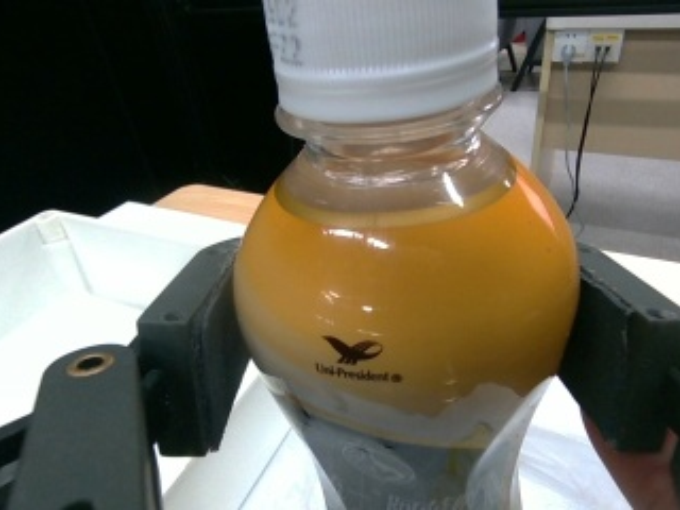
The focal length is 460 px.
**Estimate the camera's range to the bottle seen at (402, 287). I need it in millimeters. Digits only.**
66

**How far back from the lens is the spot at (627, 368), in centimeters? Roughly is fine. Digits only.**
7

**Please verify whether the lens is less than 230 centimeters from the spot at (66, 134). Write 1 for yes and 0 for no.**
1

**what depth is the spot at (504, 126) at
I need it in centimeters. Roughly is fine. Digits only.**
246

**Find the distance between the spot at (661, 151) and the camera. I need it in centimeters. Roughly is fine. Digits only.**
123

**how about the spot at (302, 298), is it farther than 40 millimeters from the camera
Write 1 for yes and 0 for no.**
1

